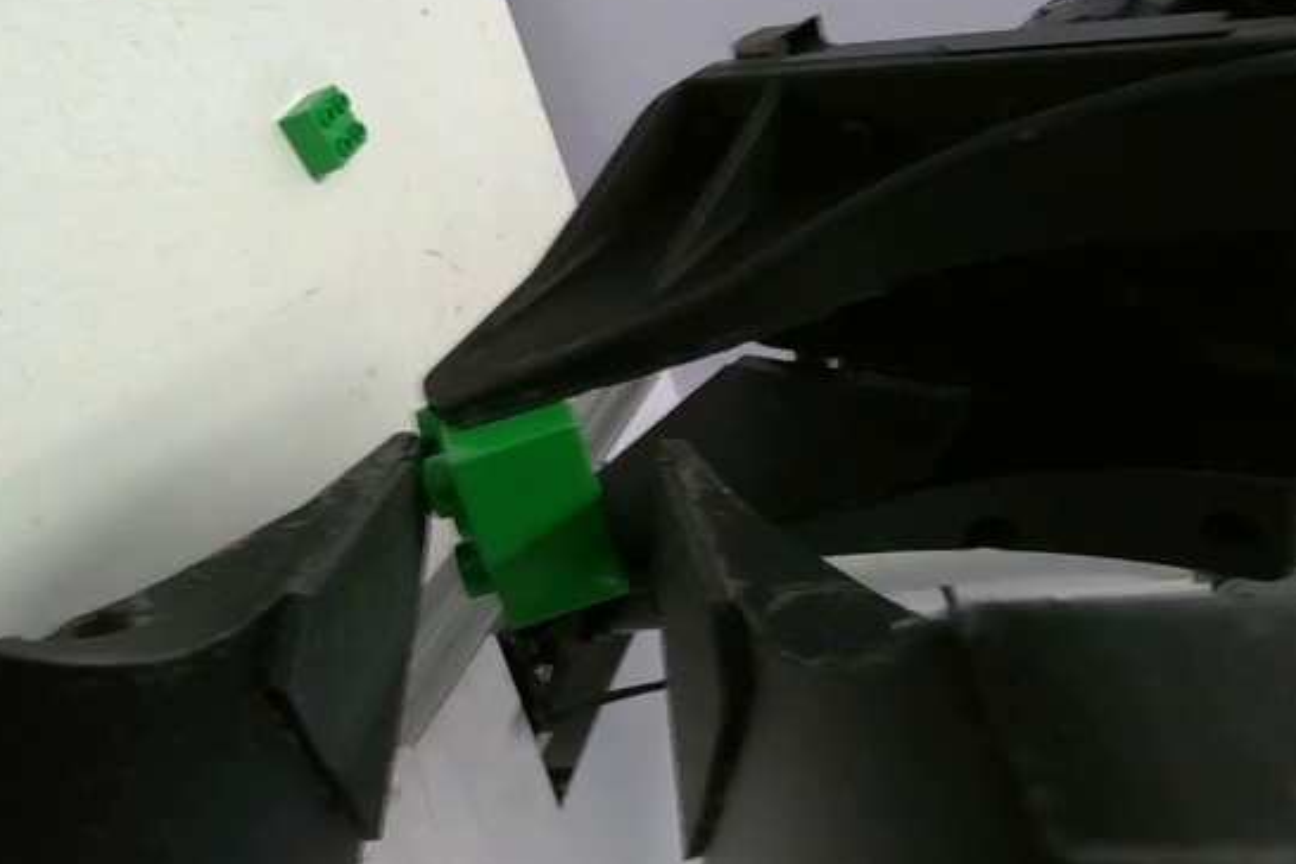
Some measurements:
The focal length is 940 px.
Query: Jaw opening for the small green studded plastic brick seen at (324,131) (millimeters)?
Result: 33 mm.
Query: Tell me the distance between the green lego seen at (521,492) and the small green studded plastic brick seen at (324,131). Use millimeters.
Result: 351 mm.
